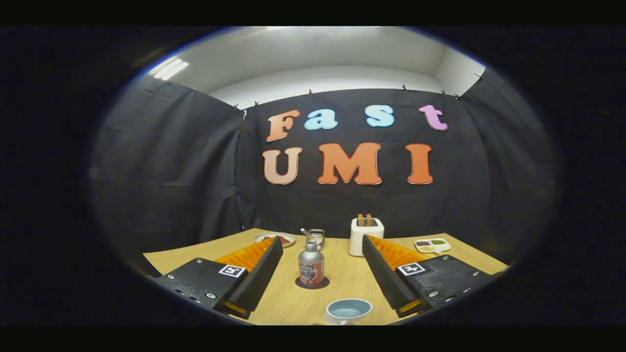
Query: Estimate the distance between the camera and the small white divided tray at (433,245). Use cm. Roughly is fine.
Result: About 54 cm
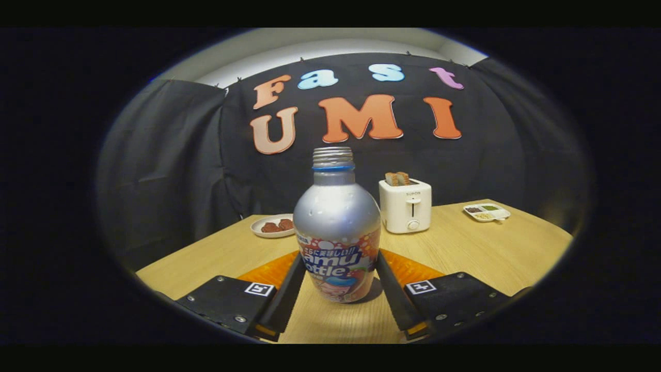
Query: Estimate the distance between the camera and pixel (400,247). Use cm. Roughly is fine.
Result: About 37 cm
